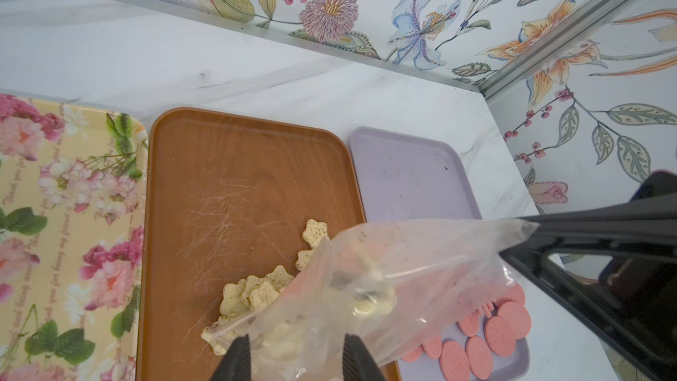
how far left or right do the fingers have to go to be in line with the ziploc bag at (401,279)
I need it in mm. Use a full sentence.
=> The horizontal offset in the image from the tool tip to the ziploc bag at (401,279) is 38 mm right.
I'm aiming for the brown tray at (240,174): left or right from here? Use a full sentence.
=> To bring the tool in line with the brown tray at (240,174), nudge it left.
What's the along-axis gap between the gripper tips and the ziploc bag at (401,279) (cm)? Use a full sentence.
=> Looking down the gripper's axis, the fingertips are behind the ziploc bag at (401,279) by 1.8 cm.
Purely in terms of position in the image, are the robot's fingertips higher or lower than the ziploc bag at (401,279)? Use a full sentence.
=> The robot's fingertips are lower in the image.
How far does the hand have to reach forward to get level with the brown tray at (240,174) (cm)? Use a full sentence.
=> The approach-axis offset between the TCP and the brown tray at (240,174) is 20.0 cm.
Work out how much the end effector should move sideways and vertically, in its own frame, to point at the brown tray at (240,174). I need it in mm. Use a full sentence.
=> The in-plane displacement from the gripper axis to the brown tray at (240,174) amounts to 59 mm left and 25 mm down.
